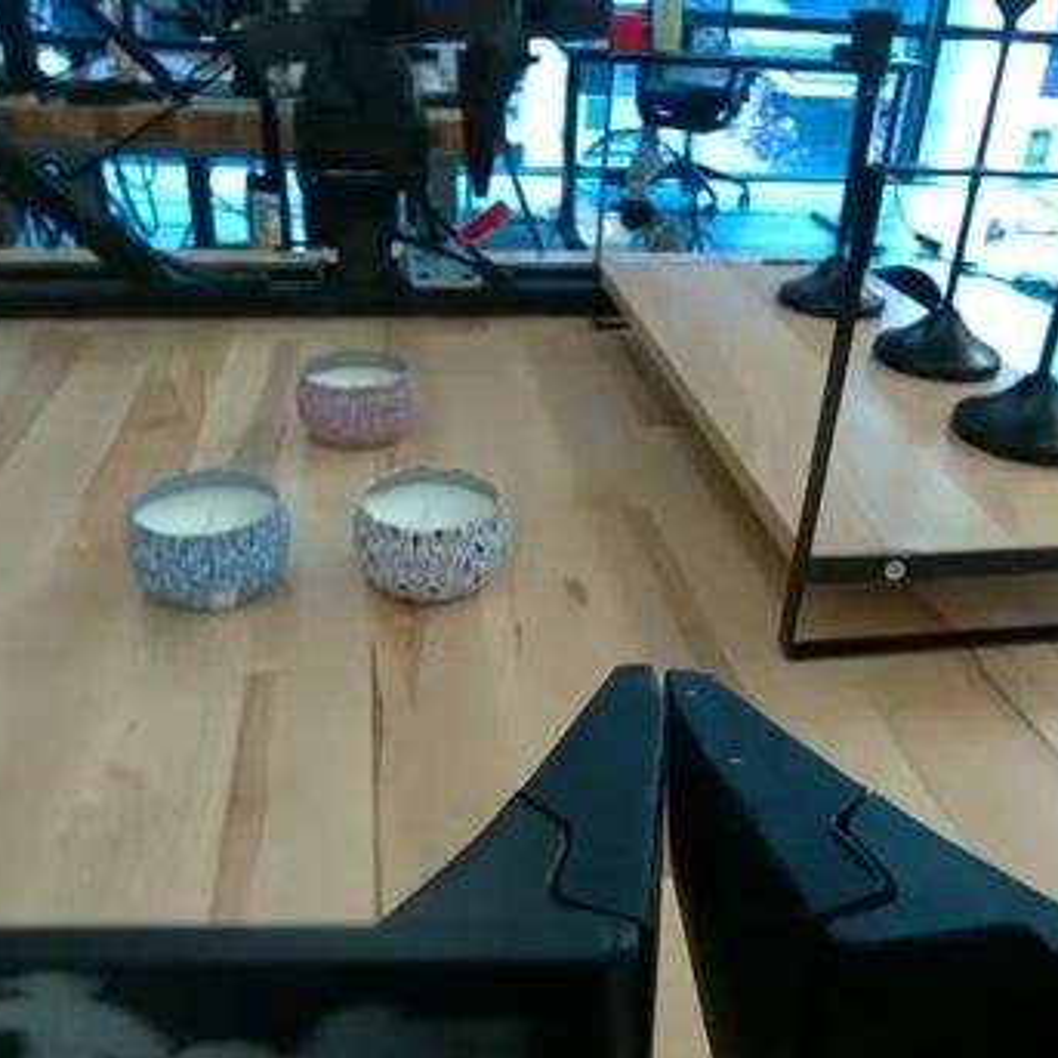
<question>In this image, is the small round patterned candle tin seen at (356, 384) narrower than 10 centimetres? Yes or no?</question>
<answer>yes</answer>
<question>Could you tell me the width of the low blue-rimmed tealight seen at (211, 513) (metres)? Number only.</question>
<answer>0.060</answer>
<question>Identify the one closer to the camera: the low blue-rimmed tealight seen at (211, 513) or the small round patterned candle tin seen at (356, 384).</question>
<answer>low blue-rimmed tealight</answer>
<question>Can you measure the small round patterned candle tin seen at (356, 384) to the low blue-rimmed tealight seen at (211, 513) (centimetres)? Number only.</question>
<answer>14.9</answer>
